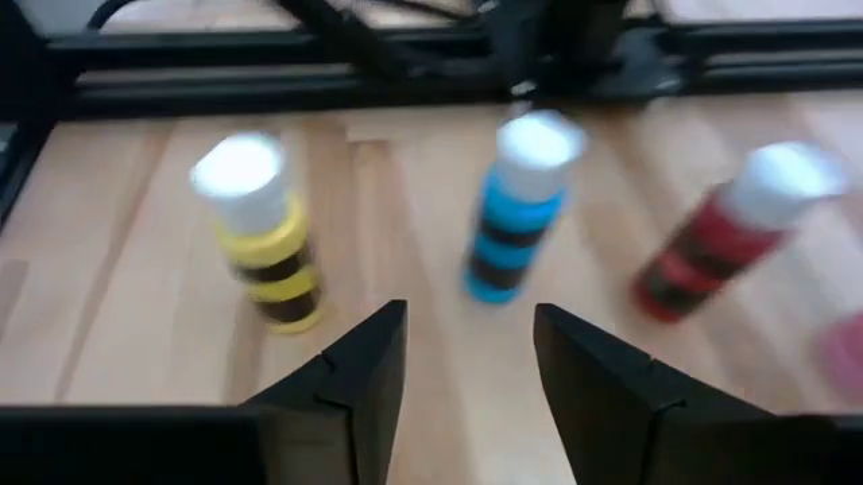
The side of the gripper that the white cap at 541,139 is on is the right.
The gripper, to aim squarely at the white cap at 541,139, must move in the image up.
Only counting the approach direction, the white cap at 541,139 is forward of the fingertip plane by 0.061 metres.
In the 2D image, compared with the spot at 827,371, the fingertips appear higher.
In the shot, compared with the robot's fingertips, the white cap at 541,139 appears higher.
